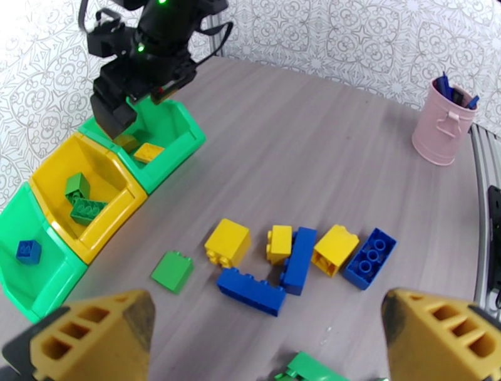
Q: If you cut out the flat green brick seen at (171,270) and the long blue brick seen at (251,291) and pasted them in a row reversing their left-to-right order, which would be leftmost, the long blue brick seen at (251,291) or the flat green brick seen at (171,270)?
A: the long blue brick
Q: Suppose a light puff of air blows the long blue brick seen at (251,291) slightly toward the camera's left. Do the long blue brick seen at (251,291) and the flat green brick seen at (171,270) end up closer together or further apart?
A: closer together
